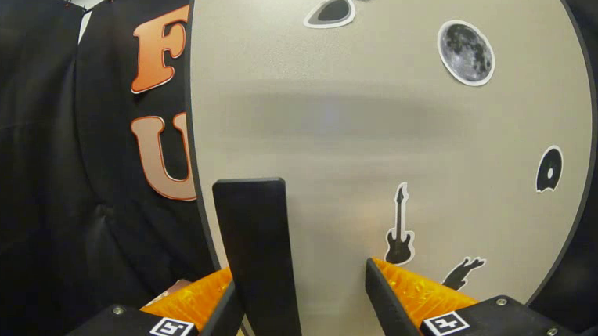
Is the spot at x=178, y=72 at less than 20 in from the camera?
No.
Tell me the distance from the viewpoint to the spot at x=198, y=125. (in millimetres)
129
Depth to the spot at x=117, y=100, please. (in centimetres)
68.3
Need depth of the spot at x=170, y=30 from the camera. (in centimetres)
61.2
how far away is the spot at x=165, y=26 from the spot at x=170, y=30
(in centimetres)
3.9
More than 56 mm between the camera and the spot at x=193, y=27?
Yes.
